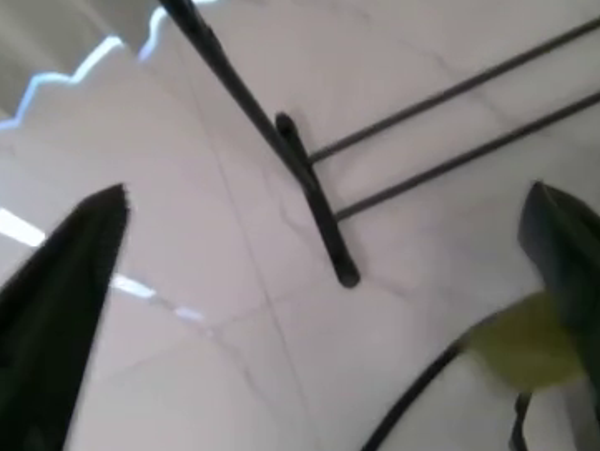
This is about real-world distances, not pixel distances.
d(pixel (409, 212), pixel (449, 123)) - 0.20 m
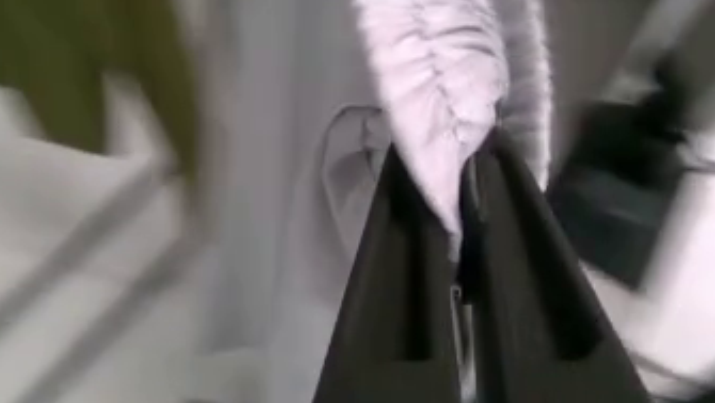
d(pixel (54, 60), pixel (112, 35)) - 0.09 m
